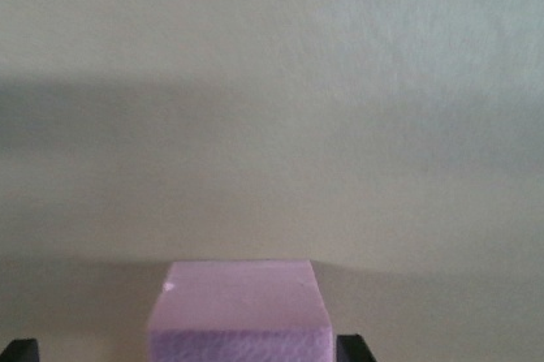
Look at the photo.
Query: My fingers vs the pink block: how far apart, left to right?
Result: Right by 1.6 centimetres.
